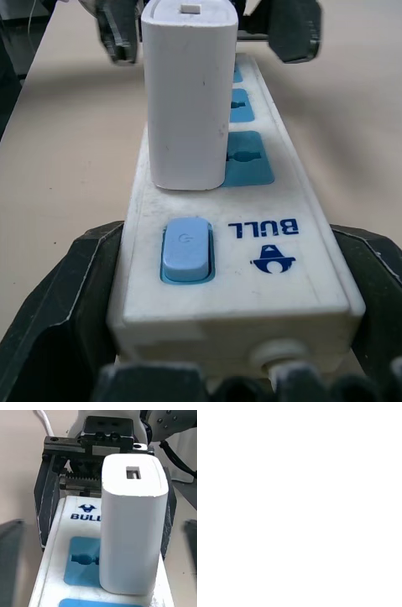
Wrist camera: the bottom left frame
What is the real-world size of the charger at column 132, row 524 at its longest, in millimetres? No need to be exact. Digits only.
58
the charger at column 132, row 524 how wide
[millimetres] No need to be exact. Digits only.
23
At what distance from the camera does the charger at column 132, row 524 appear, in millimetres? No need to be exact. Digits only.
104
